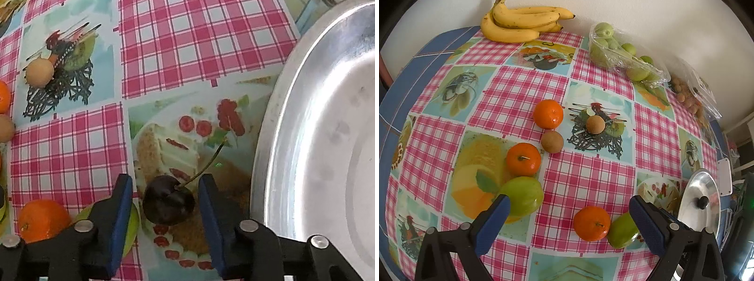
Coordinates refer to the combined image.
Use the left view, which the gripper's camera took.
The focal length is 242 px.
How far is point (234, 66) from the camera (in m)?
0.14
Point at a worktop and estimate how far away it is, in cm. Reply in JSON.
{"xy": [196, 6], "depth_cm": 16.2}
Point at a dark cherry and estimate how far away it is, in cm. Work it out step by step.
Position in the image: (169, 200)
Edge pixels: (145, 188), (189, 217)
Apparent size = sqrt((189 - 145)^2 + (217 - 188)^2) = 53 px
Real size ≈ 2.8 cm
Depth = focal length * real size / apparent size = 242 * 2.8 / 53 = 12.8 cm
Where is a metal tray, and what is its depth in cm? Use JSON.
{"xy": [274, 132], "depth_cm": 9.7}
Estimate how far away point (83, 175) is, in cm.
15.9
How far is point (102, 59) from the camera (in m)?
0.18
